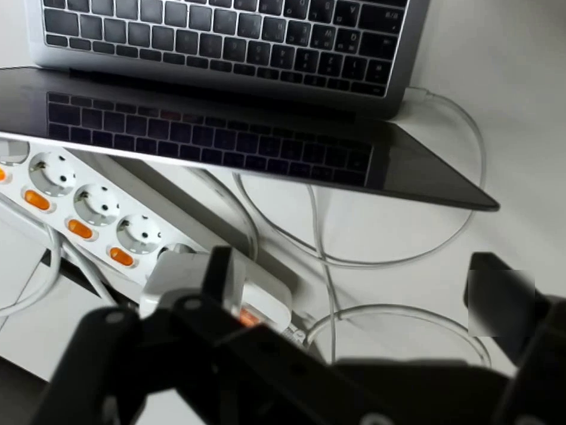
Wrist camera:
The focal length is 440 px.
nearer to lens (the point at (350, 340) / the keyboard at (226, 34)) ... the keyboard at (226, 34)
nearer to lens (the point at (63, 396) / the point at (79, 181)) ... the point at (63, 396)
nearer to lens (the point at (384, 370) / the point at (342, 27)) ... the point at (384, 370)
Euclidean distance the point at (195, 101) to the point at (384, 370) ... 11.4 inches
